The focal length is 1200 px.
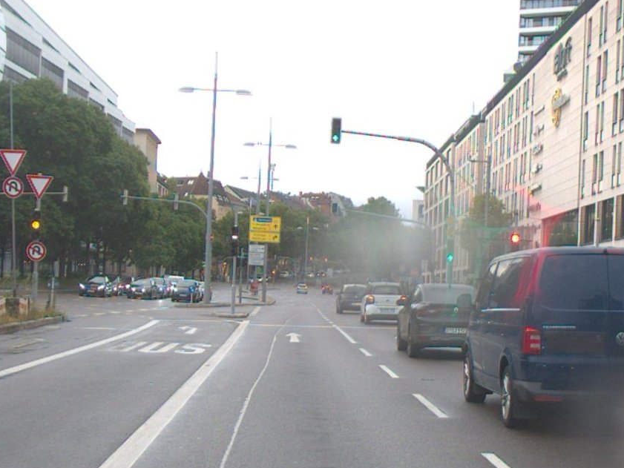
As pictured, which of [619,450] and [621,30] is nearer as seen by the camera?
[619,450]

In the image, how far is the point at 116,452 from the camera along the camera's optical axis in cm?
1097

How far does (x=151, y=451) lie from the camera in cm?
1102

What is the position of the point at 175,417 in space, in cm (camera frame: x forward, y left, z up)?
(1378, 158, -203)

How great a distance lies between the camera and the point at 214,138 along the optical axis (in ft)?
237

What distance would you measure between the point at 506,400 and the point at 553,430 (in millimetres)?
634

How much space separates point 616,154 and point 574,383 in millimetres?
66548

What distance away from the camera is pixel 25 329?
1314 inches

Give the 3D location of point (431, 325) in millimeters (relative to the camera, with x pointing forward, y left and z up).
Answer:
(25186, -2520, -1851)

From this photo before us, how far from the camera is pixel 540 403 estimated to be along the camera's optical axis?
1246 centimetres

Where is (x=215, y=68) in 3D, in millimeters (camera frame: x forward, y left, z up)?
(72515, 5810, 9468)

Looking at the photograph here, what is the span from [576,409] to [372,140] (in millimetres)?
36881

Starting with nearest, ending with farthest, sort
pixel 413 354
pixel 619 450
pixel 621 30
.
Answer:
pixel 619 450
pixel 413 354
pixel 621 30

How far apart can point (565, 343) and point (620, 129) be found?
219ft

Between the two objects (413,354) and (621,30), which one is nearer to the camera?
(413,354)

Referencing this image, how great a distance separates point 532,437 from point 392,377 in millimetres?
8470

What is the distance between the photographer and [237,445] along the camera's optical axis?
36.5 ft

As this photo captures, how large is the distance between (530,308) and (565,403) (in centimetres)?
103

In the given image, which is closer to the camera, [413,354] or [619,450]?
[619,450]

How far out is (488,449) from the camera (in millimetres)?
11457

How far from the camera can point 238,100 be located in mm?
72385

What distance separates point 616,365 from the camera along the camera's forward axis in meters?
12.5

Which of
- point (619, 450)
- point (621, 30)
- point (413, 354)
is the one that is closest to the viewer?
point (619, 450)
